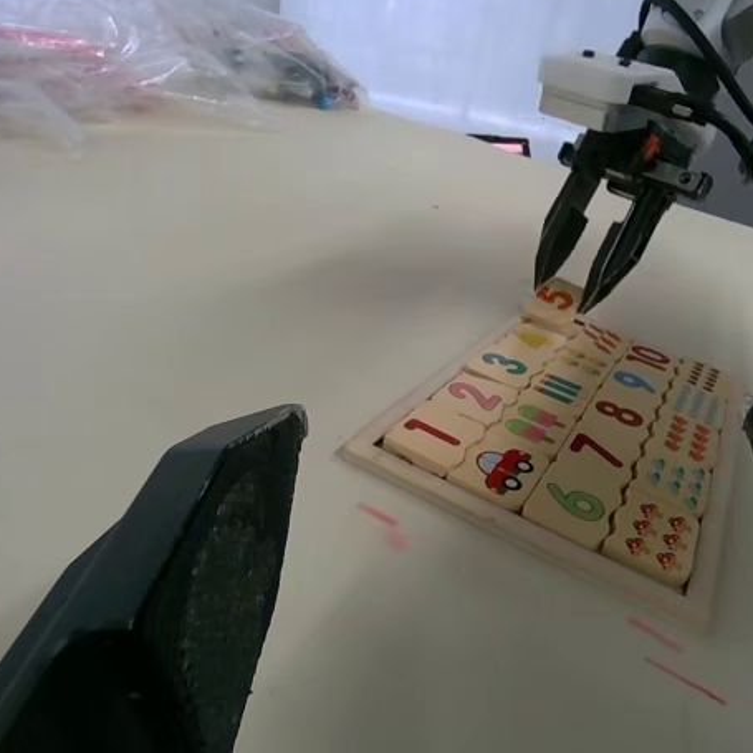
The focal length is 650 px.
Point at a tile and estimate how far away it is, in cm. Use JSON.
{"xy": [434, 437], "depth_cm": 23.9}
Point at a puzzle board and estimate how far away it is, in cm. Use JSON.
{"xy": [576, 439], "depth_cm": 25.9}
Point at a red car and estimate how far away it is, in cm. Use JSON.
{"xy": [507, 464], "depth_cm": 23.4}
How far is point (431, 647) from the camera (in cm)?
16.2
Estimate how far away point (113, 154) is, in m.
0.451
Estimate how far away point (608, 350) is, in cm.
34.4
